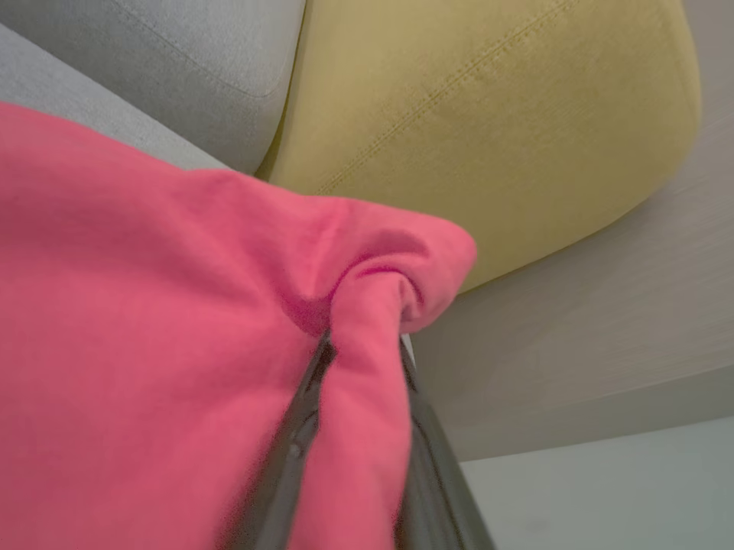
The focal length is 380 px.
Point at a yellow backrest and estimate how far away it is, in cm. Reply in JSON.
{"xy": [477, 114], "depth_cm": 32.5}
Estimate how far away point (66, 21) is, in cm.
29.6
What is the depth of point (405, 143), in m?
0.353
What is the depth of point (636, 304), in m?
0.413
